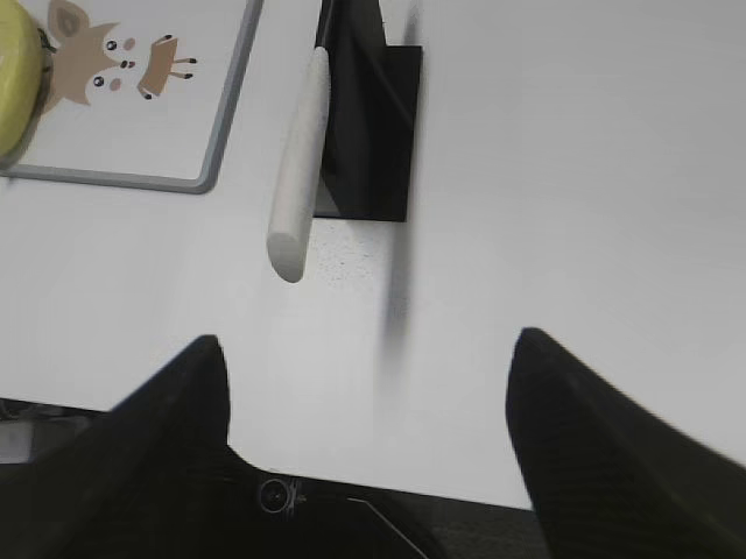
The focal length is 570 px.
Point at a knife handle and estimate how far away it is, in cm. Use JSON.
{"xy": [297, 163], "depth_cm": 29.2}
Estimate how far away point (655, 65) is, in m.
0.443
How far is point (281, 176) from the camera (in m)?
0.292
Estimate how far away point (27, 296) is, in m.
0.462
